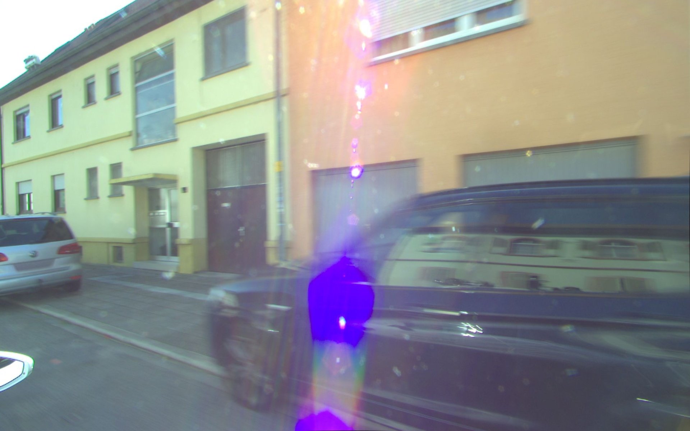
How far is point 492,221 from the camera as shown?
1.98 meters

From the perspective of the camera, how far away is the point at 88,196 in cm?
1218

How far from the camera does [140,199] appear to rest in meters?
10.8

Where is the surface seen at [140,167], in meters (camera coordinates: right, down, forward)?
(-6.10, -1.55, 10.48)

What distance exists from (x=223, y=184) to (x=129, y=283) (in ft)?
10.2

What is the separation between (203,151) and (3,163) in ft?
44.5

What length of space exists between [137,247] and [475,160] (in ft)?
32.7

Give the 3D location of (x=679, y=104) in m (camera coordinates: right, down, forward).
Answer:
(4.16, -1.41, 4.39)

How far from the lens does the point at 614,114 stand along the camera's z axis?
472 cm

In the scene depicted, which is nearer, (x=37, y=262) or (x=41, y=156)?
(x=37, y=262)

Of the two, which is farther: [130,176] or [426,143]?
[130,176]

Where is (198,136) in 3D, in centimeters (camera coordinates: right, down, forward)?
(-380, -212, 910)

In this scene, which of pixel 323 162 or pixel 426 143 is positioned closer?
pixel 426 143

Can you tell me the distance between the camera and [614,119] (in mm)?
4731

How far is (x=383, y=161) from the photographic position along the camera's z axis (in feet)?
21.1

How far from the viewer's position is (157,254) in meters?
11.3

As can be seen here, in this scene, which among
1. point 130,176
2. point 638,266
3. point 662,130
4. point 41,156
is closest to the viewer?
point 638,266

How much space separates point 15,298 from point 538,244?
9.31m

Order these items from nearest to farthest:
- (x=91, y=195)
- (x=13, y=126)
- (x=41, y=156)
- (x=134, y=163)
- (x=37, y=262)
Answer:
(x=37, y=262)
(x=134, y=163)
(x=91, y=195)
(x=41, y=156)
(x=13, y=126)

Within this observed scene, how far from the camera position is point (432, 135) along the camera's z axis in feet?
19.6

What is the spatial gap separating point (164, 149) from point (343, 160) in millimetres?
5856

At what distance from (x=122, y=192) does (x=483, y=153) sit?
10.8 meters

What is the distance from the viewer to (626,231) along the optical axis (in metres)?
1.60
